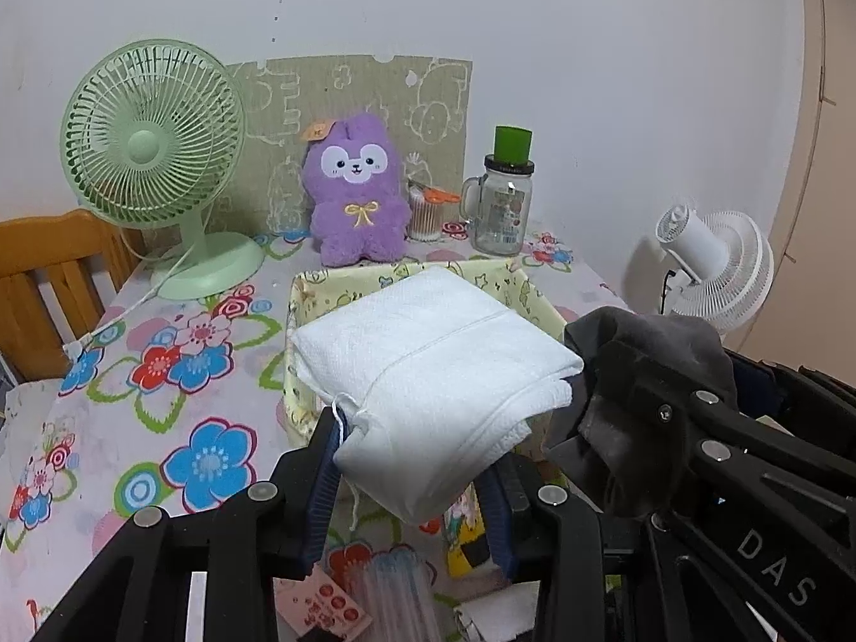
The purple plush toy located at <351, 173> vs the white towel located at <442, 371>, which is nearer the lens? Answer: the white towel
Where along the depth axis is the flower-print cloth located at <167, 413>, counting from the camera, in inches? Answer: approximately 11.9 in
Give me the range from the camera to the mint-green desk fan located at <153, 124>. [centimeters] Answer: approximately 28.8 cm
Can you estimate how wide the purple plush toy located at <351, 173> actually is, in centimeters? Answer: approximately 12.0 cm
